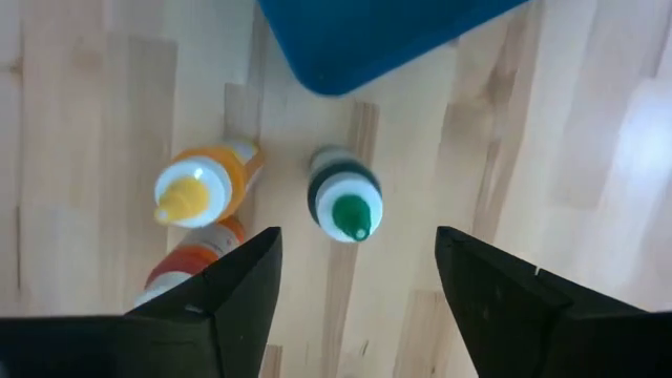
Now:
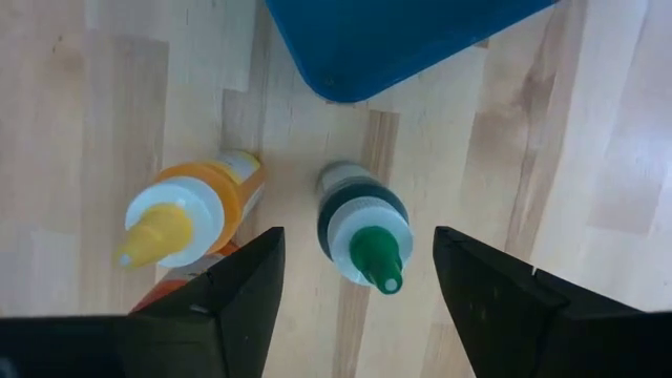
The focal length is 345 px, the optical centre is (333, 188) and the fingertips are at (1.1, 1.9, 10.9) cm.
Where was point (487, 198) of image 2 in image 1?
[457, 181]
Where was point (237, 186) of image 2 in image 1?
[242, 166]
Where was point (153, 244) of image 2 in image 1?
[182, 206]
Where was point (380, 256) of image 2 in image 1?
[355, 215]
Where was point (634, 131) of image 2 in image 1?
[584, 121]
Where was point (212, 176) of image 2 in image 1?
[223, 157]
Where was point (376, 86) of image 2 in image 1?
[359, 80]
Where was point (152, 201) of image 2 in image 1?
[178, 174]
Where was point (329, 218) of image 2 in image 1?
[316, 193]
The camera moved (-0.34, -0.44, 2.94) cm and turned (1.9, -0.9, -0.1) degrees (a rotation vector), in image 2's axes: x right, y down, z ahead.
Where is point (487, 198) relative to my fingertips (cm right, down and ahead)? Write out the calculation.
Match in image 1: (457, 181)
Lens distortion: small
With the camera's turn undone = (457, 181) rotated by (-1.9, 0.9, 0.1) degrees = (463, 193)
Parallax in x = 463 - 487 = -24 px
Pixels from centre = 463 - 333 = 130 px
Depth = (focal length · move right - pixels from centre · move ahead) / parallax = (345 · (-0.34) - 130 · 2.94) / (-24) = (-117.3 - 382.2) / (-24) = -499.5 / (-24) = 20.8 cm
Right of the camera ≈ 9.4 cm
Down from the camera ≈ 0.7 cm
Offset = (right, down, depth) - fingertips = (9.4, 0.7, 20.8) - (1.1, 1.9, 10.9) = (8.3, -1.2, 9.9) cm
Is that point where the fingertips would close? no
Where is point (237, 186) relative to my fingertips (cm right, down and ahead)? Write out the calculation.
Match in image 1: (242, 166)
Lens distortion: small, but the point shifts too little to triangulate reliably
Depth by eye ≈ 13.2 cm
Right of the camera = (x - centre x) · depth / focal length = (237 - 333) · 13.2 / 345 = -3.7 cm
Down from the camera = (y - centre y) · depth / focal length = (186 - 188) · 13.2 / 345 = -0.1 cm
Offset = (right, down, depth) - fingertips = (-3.7, -0.1, 13.2) - (1.1, 1.9, 10.9) = (-4.8, -2.0, 2.3) cm
Is that point where the fingertips would close? no
